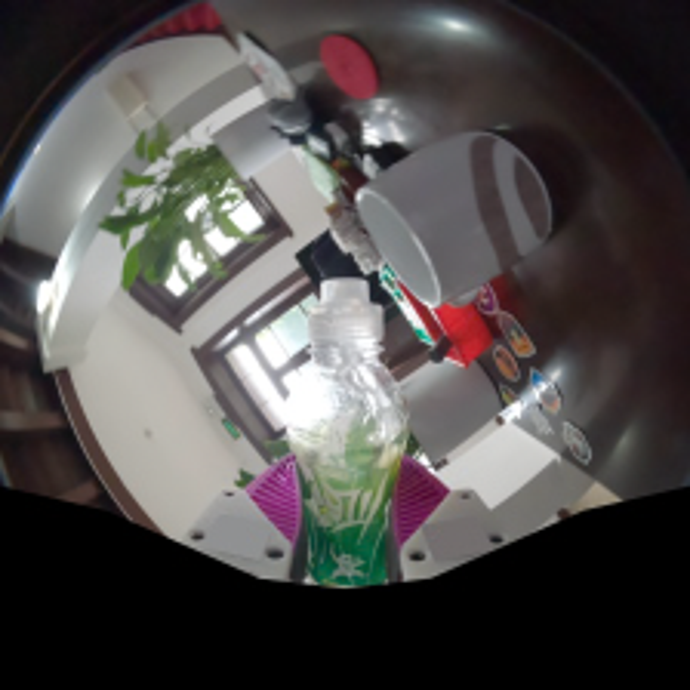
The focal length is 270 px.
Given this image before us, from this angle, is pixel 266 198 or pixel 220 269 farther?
pixel 266 198

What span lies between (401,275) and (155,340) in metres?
4.216

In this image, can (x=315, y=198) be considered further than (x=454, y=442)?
Yes

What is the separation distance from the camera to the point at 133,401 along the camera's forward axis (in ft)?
7.557

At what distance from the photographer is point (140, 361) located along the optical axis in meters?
2.726

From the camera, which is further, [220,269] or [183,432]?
[183,432]

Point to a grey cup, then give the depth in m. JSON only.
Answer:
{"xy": [457, 211], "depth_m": 0.106}

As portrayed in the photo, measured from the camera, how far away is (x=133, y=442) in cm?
199.3

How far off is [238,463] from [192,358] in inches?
65.71

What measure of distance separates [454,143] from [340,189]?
12.38 inches

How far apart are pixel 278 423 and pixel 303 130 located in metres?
3.981

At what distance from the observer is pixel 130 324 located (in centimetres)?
282.8

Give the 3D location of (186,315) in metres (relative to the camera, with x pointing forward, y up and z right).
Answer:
(3.245, 0.384, -2.222)

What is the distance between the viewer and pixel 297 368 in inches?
146.66

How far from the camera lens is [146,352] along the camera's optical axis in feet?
9.592

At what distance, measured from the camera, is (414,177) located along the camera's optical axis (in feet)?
0.363

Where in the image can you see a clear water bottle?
[349, 417]

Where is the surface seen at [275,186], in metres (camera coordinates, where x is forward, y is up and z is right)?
(2.937, 2.011, -0.909)

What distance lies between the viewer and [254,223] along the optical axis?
3017mm
